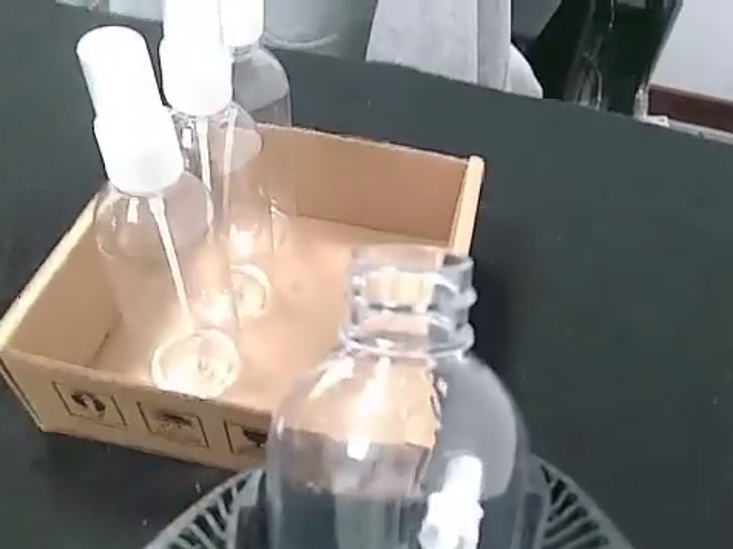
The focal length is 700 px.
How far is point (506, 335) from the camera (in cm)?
30.8
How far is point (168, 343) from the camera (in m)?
0.28
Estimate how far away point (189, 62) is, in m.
0.22
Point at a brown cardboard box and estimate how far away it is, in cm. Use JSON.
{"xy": [60, 350], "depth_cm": 26.4}
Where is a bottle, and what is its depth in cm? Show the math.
Pixel: (397, 469)
Opposite edges: (267, 493), (525, 493)
Span in pixels = 525 - 267 = 258 px
Actual span: about 4.0 cm
Depth = focal length * actual span / span in pixels = 700 * 4.0 / 258 = 10.9 cm
